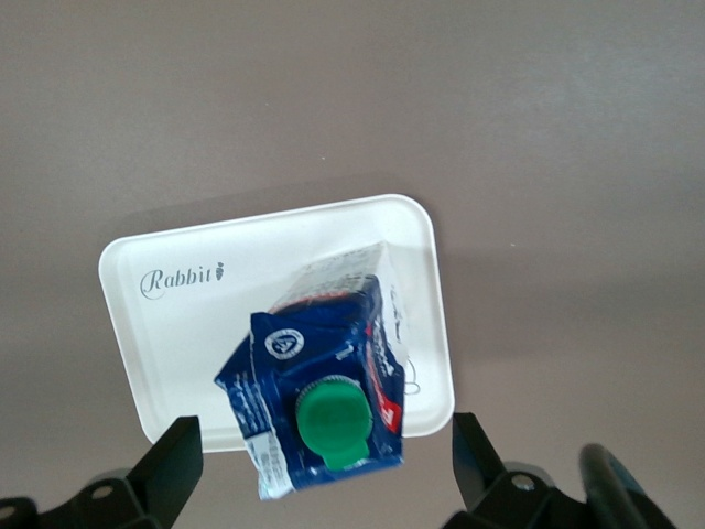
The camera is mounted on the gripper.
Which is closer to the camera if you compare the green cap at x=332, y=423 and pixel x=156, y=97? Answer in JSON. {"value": "green cap at x=332, y=423"}
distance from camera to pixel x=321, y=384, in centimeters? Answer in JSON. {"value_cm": 18.0}
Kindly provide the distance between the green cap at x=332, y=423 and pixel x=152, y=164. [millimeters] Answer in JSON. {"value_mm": 304}
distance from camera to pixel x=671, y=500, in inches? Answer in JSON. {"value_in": 15.2}
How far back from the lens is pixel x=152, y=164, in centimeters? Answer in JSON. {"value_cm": 37.5}
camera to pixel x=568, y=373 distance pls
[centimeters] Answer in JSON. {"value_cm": 37.2}
